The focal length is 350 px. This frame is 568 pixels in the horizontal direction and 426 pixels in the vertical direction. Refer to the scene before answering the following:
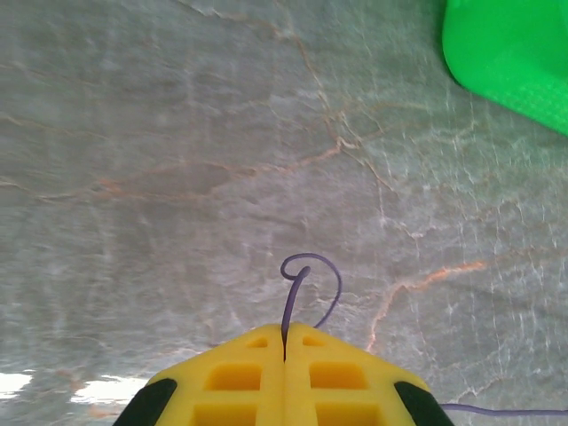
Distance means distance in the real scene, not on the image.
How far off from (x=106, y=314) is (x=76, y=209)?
1.92 inches

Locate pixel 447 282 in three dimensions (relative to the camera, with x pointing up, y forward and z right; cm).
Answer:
(-4.5, 22.6, 11.0)

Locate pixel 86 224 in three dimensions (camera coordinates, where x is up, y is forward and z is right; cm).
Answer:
(-0.5, 15.5, -8.6)

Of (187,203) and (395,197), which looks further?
(395,197)

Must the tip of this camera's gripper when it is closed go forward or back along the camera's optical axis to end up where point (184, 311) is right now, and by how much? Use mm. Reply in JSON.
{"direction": "forward", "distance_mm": 75}

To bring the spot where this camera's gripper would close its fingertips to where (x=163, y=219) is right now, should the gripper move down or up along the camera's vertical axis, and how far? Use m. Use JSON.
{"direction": "up", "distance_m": 0.032}

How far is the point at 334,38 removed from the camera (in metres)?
0.200

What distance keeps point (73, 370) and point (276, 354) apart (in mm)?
126

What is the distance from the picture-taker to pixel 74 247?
15.3cm

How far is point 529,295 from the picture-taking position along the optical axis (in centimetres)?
25.3

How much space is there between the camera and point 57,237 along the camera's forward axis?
151 millimetres

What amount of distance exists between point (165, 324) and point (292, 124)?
121 mm

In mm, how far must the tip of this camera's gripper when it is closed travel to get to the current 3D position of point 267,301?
91

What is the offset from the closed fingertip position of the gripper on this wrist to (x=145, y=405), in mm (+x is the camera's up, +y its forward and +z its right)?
(3, -37, -23)

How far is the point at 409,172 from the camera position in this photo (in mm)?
217

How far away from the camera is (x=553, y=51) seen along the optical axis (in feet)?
0.514

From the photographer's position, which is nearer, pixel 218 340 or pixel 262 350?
pixel 262 350

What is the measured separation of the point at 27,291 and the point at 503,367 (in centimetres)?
29.2

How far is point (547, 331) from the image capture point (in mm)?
259

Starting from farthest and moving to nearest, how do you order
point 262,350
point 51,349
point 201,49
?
point 201,49 → point 51,349 → point 262,350

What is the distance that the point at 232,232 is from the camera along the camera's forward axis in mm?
178

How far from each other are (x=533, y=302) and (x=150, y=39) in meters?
0.303

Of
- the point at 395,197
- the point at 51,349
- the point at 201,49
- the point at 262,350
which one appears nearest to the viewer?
the point at 262,350

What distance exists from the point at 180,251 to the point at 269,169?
62 millimetres

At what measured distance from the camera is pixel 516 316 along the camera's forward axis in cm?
24.8

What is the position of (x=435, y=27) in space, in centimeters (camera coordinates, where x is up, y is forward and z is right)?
(12.1, 22.6, 10.2)

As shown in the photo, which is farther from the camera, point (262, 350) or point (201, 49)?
point (201, 49)
